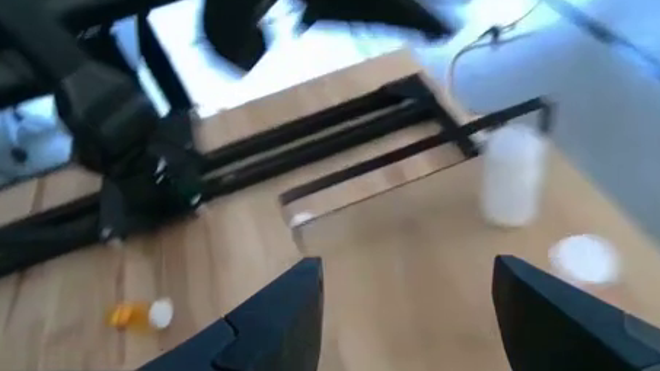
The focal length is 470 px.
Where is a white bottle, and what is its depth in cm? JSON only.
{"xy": [515, 149], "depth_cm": 27.2}
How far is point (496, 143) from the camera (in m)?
0.28
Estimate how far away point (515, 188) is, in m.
0.28
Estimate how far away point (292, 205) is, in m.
0.55
